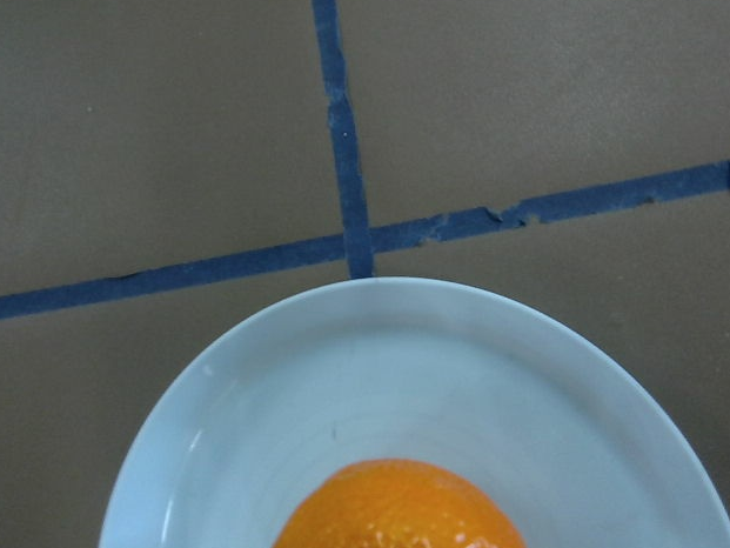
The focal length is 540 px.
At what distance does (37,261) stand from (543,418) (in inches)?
8.13

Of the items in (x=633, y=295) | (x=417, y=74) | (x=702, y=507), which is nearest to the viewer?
(x=702, y=507)

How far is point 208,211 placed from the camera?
0.213m

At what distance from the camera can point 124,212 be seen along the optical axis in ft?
0.728

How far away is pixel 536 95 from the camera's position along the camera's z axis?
0.194 m

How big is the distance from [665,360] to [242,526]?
0.480 ft

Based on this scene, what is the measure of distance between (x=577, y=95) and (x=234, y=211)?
13.3 centimetres

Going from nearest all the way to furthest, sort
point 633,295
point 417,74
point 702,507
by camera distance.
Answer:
point 702,507 < point 633,295 < point 417,74

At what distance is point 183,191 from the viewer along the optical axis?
0.218 meters

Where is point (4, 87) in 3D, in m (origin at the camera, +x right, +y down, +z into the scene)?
(-0.168, -0.087, 0.251)

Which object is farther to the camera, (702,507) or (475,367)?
(475,367)

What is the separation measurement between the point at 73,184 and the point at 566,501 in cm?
22.3

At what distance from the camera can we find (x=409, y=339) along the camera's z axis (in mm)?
179

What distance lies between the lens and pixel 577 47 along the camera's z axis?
0.638 feet

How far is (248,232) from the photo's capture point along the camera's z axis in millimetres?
208

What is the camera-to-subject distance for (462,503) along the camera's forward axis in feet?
0.470

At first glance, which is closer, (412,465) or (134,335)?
(412,465)

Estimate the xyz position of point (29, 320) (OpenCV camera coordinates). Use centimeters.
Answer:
(-13.7, 1.9, 22.1)

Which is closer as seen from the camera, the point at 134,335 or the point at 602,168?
the point at 602,168

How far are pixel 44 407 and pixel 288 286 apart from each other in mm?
109

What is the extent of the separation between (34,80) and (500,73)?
0.680 feet

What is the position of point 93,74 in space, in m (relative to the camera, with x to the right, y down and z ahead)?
(-0.121, -0.089, 0.241)

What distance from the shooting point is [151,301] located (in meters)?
0.211
